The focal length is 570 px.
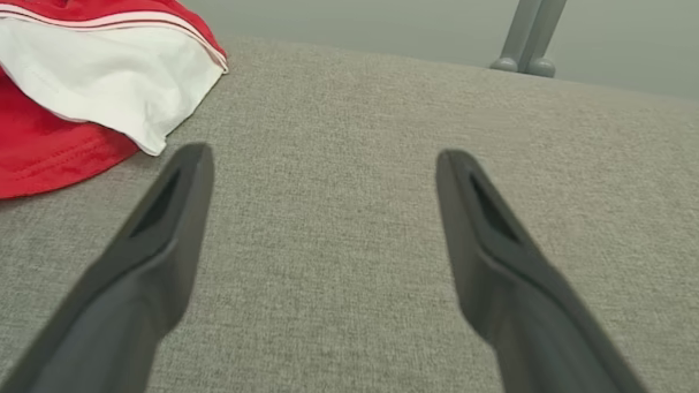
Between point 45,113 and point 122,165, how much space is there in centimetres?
4.8

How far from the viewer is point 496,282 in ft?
0.286

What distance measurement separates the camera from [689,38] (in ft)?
2.363

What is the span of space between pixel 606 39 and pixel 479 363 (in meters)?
0.633

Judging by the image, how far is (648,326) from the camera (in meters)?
0.246

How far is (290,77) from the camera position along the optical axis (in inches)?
14.19

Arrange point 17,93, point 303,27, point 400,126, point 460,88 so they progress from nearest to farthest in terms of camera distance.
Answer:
1. point 17,93
2. point 400,126
3. point 460,88
4. point 303,27

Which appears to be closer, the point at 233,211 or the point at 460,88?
the point at 233,211

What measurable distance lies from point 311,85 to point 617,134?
19.9 centimetres

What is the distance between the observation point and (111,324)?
0.073m

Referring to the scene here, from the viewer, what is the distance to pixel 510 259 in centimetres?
8.7

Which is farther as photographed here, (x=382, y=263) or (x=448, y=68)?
(x=448, y=68)

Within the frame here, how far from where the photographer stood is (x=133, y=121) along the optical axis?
10.31 inches

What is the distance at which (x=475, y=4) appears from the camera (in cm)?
68.4

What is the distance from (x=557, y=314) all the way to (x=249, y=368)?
0.470 ft

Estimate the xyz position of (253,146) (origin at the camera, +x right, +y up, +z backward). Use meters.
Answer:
(-0.050, 0.026, -0.292)

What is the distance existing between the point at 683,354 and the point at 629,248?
5.7cm

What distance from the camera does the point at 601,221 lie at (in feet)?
0.959

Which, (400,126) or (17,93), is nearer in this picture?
(17,93)

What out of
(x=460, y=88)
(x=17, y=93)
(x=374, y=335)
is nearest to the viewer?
(x=374, y=335)

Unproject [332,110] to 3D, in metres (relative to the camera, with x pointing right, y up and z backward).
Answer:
(-0.011, 0.052, -0.333)

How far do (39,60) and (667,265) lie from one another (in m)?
0.316

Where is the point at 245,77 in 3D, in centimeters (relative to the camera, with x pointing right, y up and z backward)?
(-6.6, 7.5, -34.9)
